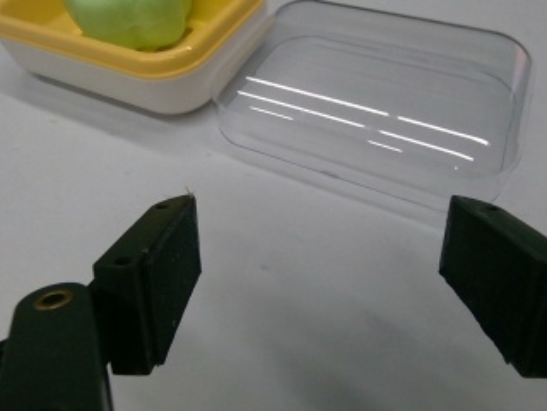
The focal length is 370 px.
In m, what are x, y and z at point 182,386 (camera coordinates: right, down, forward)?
(-0.028, 0.056, 0.116)

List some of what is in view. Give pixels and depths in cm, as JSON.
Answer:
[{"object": "dish", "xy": [122, 72], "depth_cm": 16.5}, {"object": "lid", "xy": [380, 103], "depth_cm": 18.0}]

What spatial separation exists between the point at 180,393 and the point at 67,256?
0.072 m

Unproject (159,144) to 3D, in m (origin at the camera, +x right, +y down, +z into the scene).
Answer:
(-0.053, -0.029, 0.178)

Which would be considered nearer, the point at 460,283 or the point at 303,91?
the point at 460,283

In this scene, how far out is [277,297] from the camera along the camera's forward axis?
13.0cm

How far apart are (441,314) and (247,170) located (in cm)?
9.5

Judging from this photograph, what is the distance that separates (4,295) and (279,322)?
0.103 m

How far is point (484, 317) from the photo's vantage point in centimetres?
8.0

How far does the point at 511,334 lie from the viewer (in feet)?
0.234

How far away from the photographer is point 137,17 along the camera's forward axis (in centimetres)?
18.4

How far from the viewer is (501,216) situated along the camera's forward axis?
81mm

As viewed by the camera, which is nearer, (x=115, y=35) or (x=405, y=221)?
(x=405, y=221)

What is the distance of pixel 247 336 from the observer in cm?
12.3

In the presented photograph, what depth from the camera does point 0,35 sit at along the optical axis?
0.627 ft

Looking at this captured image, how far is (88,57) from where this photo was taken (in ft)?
0.562

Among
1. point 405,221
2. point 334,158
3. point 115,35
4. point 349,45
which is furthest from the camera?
point 349,45

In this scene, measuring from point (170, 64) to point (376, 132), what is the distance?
0.095 meters
